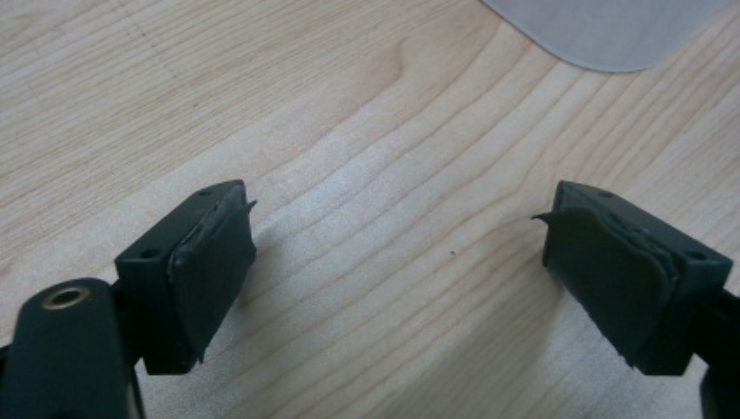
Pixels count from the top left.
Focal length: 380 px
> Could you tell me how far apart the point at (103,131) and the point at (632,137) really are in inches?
roughly 6 inches
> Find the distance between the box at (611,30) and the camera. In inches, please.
roughly 5 inches
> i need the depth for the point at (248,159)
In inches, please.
roughly 4 inches
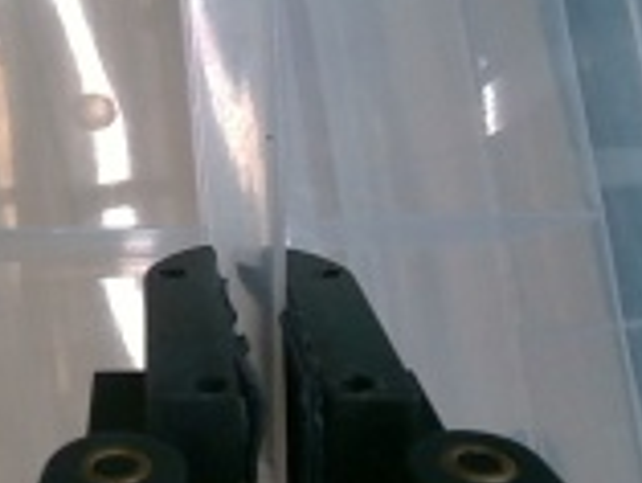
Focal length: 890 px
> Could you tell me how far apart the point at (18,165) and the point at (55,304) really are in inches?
roughly 2 inches
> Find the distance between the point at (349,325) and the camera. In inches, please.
roughly 4 inches
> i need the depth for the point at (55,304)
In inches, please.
roughly 11 inches
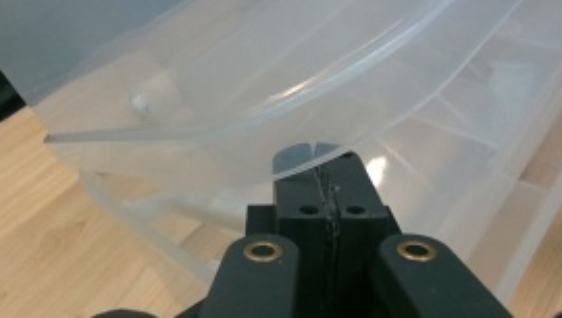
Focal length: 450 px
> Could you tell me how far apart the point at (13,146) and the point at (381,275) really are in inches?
roughly 16 inches
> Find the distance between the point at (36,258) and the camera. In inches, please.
roughly 12 inches
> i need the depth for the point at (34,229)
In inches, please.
roughly 13 inches
